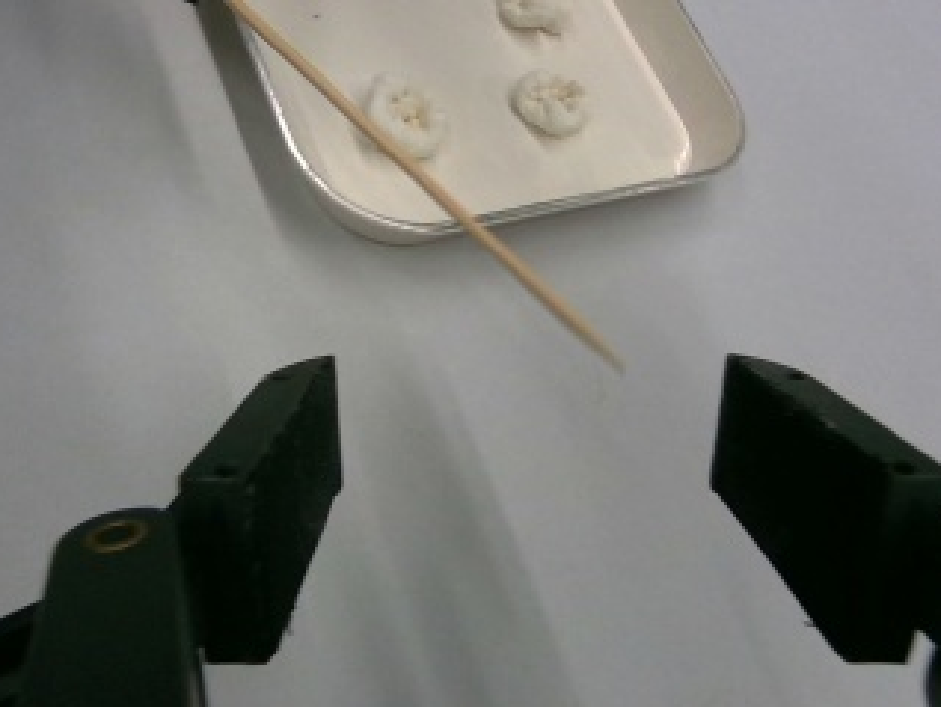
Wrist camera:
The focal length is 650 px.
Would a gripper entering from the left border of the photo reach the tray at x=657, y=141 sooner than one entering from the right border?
no

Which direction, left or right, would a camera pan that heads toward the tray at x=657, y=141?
right

